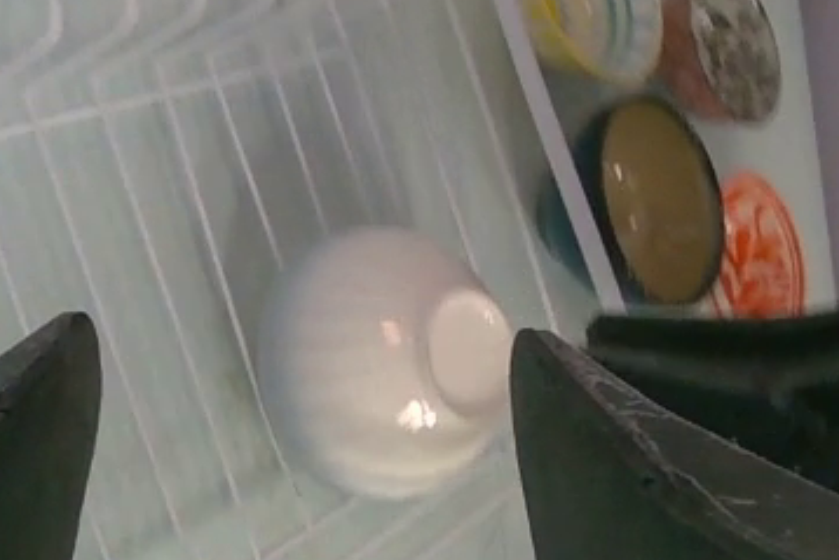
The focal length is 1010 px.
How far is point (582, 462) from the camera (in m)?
0.111
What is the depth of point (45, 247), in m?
0.391
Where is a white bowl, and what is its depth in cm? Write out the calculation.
Pixel: (385, 336)
Edge pixels: (277, 290), (488, 442)
Apparent size = √((488 − 277)² + (442 − 290)²) = 260 px
Actual size ≈ 10.5 cm
Depth = focal length × actual size ÷ apparent size = 1010 × 10.5 ÷ 260 = 40.8 cm
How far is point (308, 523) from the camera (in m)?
0.447
